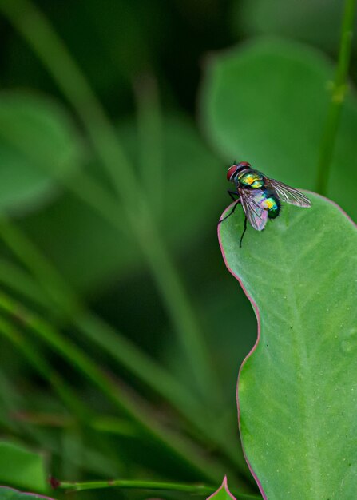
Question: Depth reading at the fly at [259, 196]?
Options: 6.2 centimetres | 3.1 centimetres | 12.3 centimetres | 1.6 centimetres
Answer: 12.3 centimetres

